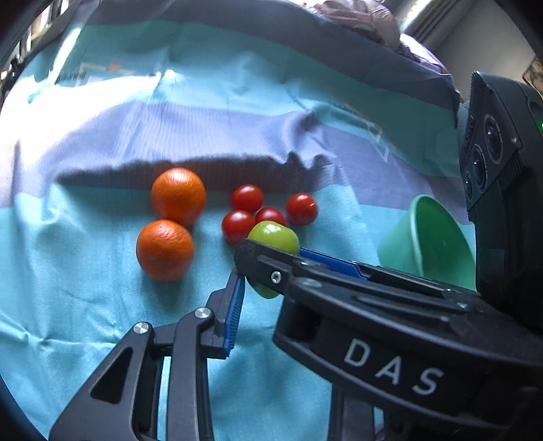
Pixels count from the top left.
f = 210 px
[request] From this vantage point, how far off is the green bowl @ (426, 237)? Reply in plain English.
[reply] Roughly 24.5 centimetres.
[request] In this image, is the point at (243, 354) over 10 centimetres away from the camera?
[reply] yes
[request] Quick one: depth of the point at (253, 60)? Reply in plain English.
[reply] 31.9 centimetres.
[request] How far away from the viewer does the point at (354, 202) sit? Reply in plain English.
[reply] Estimated at 20.5 centimetres.
